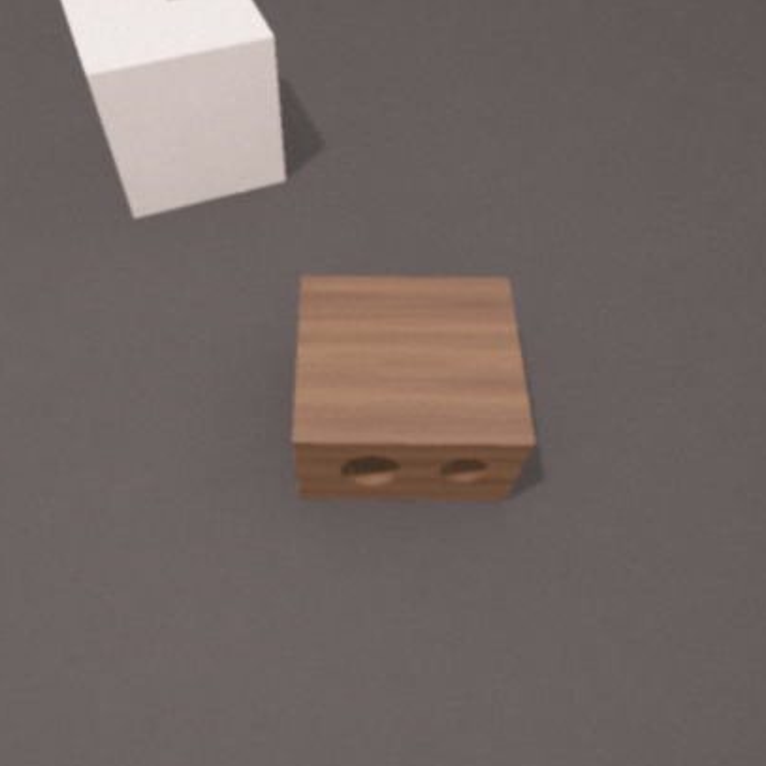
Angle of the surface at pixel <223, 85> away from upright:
0 deg
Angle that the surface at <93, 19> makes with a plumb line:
90 deg
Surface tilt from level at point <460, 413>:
0 deg
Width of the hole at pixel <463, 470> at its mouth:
0.02 metres
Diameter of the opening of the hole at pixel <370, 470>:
0.02 metres
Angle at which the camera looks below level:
54 deg
